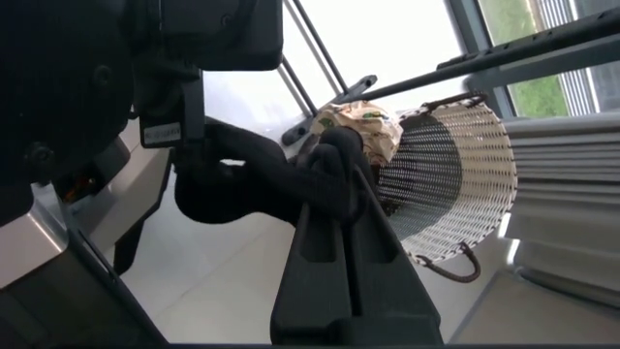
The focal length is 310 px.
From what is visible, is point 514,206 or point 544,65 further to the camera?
point 514,206

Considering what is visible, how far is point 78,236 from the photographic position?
0.338 metres

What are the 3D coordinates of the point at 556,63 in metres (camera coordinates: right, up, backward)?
(0.830, 0.377, -1.040)

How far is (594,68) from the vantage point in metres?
1.049

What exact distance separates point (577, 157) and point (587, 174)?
0.064 m

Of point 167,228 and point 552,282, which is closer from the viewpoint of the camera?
point 167,228

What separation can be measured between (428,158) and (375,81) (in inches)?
12.44

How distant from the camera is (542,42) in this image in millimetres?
475

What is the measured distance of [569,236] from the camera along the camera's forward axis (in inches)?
49.51

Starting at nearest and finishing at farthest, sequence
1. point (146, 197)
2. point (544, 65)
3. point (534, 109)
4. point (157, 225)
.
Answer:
point (146, 197), point (157, 225), point (544, 65), point (534, 109)

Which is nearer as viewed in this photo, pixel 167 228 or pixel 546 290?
pixel 167 228

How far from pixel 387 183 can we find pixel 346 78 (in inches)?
15.09

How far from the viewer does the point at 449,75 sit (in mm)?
622

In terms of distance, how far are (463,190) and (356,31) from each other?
0.623 m

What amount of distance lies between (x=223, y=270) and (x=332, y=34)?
81.2 centimetres

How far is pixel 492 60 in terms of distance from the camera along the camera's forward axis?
54.6cm

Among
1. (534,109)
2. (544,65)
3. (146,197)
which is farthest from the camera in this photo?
(534,109)

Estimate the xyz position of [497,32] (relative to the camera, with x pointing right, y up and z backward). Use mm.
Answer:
(760, 578, -1252)

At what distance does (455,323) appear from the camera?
1.380 m

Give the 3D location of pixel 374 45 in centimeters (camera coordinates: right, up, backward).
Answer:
(23.1, 45.9, -110.0)

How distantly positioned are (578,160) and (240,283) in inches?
45.63

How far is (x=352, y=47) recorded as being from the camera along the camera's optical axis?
1059mm

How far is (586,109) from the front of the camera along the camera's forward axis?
44.73 inches
